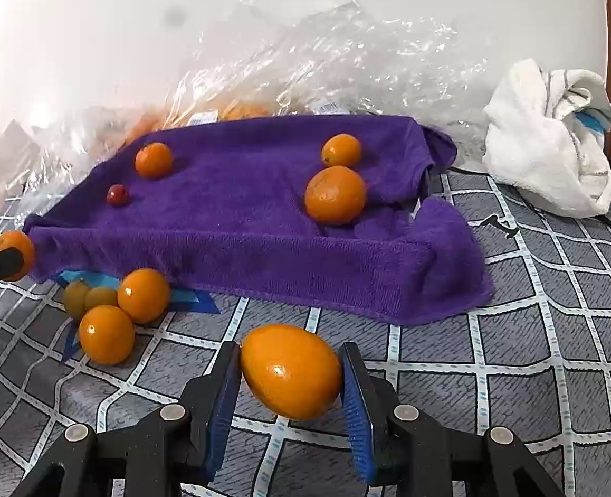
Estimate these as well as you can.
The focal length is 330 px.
<question>What is the Euclidean distance between the spot at (84, 252) and the spot at (257, 131)?
A. 21.4 centimetres B. 62.8 centimetres C. 36.6 centimetres</question>
<answer>A.</answer>
<question>Compare the depth of the spot at (70, 68) and the spot at (84, 252). Which is farther?
A. the spot at (84, 252) B. the spot at (70, 68)</question>
<answer>B.</answer>
<question>Length of the straight line joining the purple towel at pixel (240, 219) and the spot at (174, 103)?
A. 30.8 centimetres B. 3.4 centimetres C. 7.1 centimetres D. 14.7 centimetres</question>
<answer>A.</answer>
